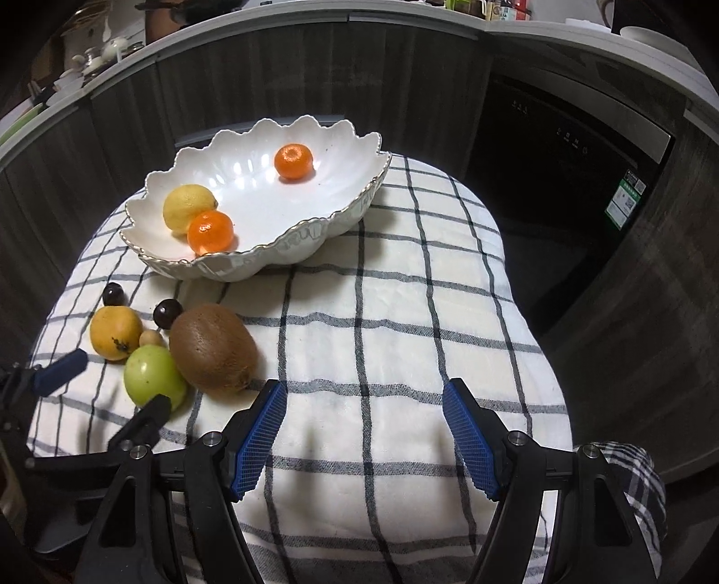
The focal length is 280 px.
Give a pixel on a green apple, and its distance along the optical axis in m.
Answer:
[152,374], 0.133 m

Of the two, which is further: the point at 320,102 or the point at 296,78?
the point at 320,102

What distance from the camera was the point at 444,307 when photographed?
0.725 feet

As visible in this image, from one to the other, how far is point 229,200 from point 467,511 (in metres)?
0.39

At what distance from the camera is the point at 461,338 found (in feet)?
0.67

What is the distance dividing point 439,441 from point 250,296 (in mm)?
184

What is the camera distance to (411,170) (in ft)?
1.18

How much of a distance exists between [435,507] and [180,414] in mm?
180

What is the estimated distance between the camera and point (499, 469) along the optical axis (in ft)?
0.21

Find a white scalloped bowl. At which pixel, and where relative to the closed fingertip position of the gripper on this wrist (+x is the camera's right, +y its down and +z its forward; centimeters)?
[340,211], offset (-1.8, -10.7, 6.1)

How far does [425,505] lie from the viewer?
134 mm

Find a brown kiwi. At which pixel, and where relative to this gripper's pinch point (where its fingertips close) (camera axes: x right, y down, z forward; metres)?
(211, 346), offset (-0.090, -0.015, 0.014)

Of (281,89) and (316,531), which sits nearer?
(316,531)

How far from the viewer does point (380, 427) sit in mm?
164

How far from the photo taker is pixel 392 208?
0.30 meters

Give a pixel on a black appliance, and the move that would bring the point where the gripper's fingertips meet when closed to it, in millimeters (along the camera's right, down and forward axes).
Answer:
[562, 180], offset (362, -272, 240)

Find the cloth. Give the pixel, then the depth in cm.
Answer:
[403, 315], 21.5 cm

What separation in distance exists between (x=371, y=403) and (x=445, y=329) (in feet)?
0.27

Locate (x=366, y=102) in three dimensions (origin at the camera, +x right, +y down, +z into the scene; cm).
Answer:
(0.8, -60.1, 64.2)

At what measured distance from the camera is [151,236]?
0.707ft

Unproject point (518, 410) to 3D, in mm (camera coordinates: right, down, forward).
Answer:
(112, 73, 169)
